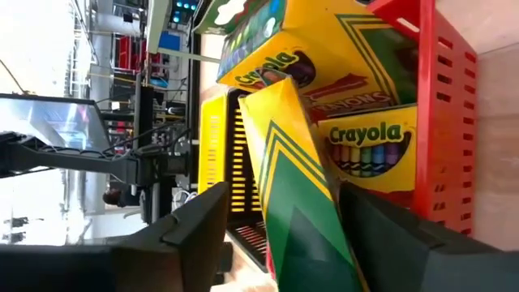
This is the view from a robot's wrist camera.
pre-approach gripper alignment for the green-and-yellow crayon box at pixel <296, 186>: 2 millimetres right; 11 millimetres up.
the green-and-yellow crayon box at pixel <296, 186> distance from viewpoint: 92 millimetres.
